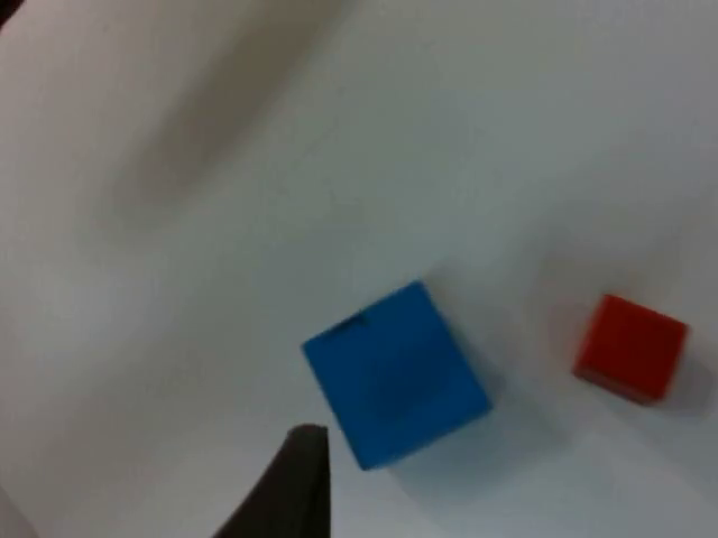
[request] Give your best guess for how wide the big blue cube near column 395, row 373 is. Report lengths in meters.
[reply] It measures about 0.050 meters.
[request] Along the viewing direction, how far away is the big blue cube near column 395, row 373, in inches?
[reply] It's roughly 9.4 inches from the lens.
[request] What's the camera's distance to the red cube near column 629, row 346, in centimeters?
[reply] 23.7 centimeters.
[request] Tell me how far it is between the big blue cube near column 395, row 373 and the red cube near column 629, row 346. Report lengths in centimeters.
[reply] Straight line: 8.1 centimeters.
